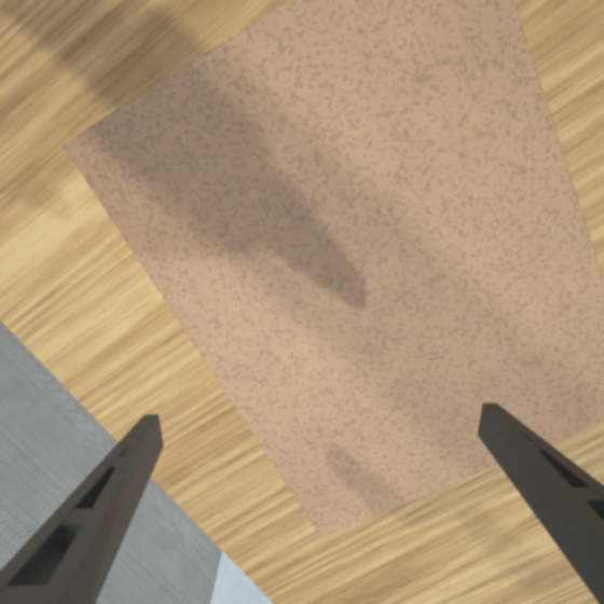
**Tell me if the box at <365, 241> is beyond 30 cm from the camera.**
no

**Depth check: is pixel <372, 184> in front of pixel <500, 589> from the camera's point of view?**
yes

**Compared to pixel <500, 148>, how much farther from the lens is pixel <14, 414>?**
38.0 cm

